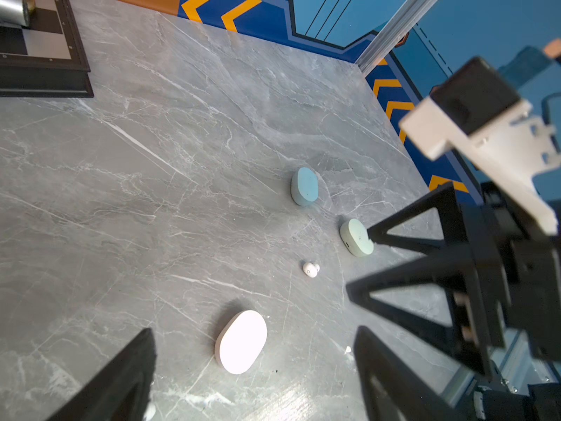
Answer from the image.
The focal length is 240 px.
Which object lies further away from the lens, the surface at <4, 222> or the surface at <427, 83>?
surface at <427, 83>
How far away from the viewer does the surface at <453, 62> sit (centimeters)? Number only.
64.0
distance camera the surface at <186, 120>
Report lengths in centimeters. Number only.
33.2
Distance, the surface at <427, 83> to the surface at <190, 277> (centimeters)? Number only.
76.8
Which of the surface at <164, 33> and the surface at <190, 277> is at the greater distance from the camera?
surface at <164, 33>
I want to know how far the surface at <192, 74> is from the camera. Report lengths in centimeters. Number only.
37.4
